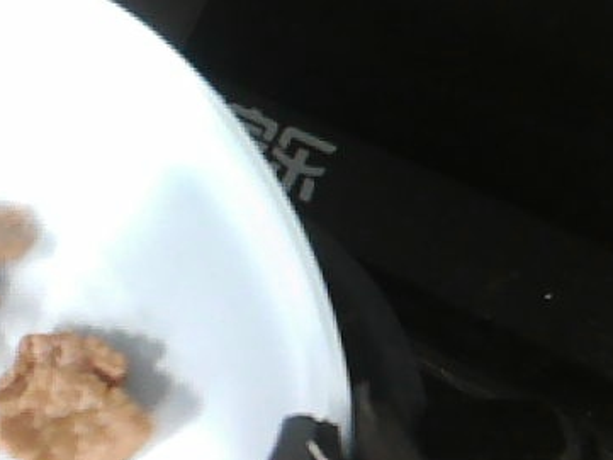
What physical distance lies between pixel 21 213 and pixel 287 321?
0.054m

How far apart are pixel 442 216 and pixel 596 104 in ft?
0.136

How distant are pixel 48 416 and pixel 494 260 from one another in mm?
97

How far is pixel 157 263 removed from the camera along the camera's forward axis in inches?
5.03

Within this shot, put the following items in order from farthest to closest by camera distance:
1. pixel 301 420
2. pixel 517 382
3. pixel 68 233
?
pixel 517 382
pixel 68 233
pixel 301 420

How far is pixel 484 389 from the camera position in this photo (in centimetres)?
17.4

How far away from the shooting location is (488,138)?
186 mm

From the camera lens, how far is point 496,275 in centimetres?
17.9

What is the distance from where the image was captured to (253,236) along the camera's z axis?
0.374ft

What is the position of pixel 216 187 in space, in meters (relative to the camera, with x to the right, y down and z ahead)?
(-0.013, -0.006, 0.117)

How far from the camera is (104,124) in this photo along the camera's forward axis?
0.404 feet

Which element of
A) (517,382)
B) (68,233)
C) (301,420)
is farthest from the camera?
(517,382)

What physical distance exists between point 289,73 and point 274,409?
103 millimetres

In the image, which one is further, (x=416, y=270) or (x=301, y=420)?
(x=416, y=270)

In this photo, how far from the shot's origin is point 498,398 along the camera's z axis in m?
0.173

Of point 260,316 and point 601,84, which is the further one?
point 601,84

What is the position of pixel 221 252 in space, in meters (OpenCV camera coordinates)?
(-0.012, 0.003, 0.120)

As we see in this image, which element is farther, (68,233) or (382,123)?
(382,123)

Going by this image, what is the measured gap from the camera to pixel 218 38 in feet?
0.670

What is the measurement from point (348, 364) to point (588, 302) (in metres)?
0.055

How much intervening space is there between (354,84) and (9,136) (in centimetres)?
8.7

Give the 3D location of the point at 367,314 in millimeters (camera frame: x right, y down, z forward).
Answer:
(13, 18, 175)

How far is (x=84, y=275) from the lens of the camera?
13.5 centimetres
